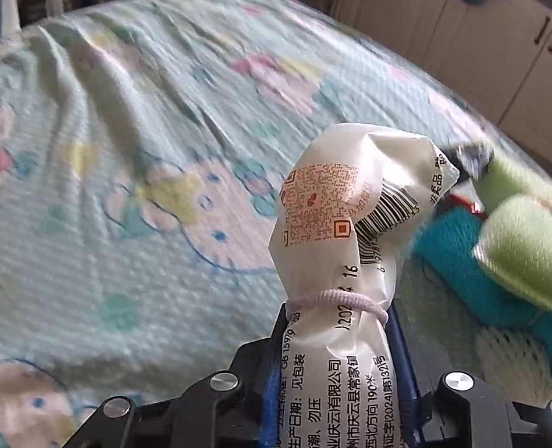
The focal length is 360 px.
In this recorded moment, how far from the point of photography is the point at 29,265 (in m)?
0.17

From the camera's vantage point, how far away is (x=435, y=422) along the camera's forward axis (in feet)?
0.21

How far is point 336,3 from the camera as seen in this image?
1319 millimetres

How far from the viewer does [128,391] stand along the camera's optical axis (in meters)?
0.14

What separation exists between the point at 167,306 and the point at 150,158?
0.355ft

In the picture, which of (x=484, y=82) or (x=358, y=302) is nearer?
(x=358, y=302)

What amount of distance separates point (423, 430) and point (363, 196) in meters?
0.07

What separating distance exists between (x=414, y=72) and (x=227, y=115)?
0.795 ft

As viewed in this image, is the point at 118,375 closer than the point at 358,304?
No

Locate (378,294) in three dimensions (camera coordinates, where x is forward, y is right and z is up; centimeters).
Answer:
(10.1, 3.0, -2.1)

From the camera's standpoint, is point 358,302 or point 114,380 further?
point 114,380

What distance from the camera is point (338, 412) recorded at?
77 mm

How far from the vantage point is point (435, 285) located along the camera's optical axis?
199 mm

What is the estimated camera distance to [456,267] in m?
0.18

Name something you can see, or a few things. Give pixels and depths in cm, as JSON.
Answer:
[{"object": "white printed plastic package", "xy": [337, 232], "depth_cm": 10.0}, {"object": "teal cloth", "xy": [459, 261], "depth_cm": 18.1}]

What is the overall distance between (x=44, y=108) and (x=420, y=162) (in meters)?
0.30

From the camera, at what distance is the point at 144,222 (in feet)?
0.66

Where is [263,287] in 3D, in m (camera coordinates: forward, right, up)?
(0.186, -0.007, -0.033)
